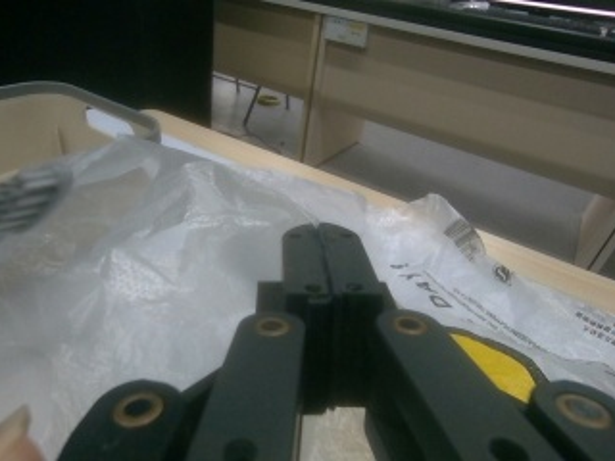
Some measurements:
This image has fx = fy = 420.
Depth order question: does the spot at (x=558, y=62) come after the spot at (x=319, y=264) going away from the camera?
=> yes
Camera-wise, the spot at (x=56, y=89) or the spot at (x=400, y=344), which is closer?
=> spot at (x=400, y=344)
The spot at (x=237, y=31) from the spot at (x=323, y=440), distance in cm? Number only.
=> 193.4
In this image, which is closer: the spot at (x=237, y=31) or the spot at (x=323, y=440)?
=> spot at (x=323, y=440)
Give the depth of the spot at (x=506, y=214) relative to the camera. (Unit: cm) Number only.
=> 198.2
